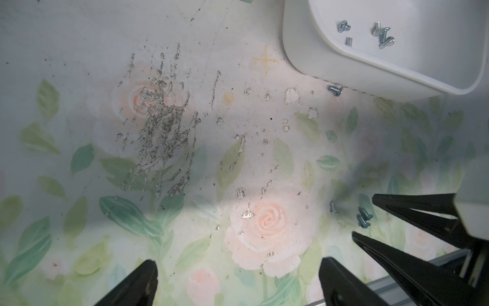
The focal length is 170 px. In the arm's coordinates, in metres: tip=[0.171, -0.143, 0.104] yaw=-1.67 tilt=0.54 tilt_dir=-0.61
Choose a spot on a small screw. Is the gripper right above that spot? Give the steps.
Small screw: at (337, 90)
Going straight down, the gripper lands at: (215, 210)
Gap right in the image ≈ 0.157 m
Gap up in the image ≈ 0.135 m
Image right, in the arm's axes = (cos(yaw), sin(yaw)) = (cos(-1.67), sin(-1.67)) = (-0.099, -0.995)
Image up, in the arm's axes = (-sin(yaw), cos(yaw)) = (0.995, -0.099)
Move = gap right × image right + gap up × image up = 0.157 × (-0.099, -0.995) + 0.135 × (0.995, -0.099) = (0.119, -0.170) m
Goal = tip + move = (0.171, -0.143) + (0.119, -0.170) = (0.290, -0.313) m
Distance to move = √(0.119² + (-0.170)²) = 0.208 m
Lined up (within 0.02 m)? 0.208 ≥ 0.02, so no
